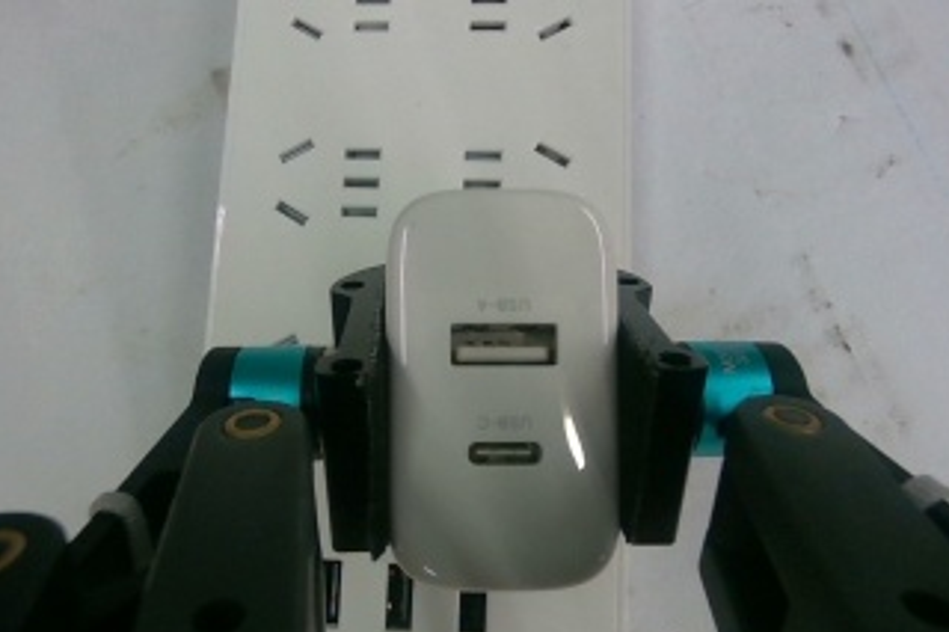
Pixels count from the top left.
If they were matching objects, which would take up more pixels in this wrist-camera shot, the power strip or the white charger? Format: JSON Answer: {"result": "the white charger"}
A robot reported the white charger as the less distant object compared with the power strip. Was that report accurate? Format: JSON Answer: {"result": "yes"}
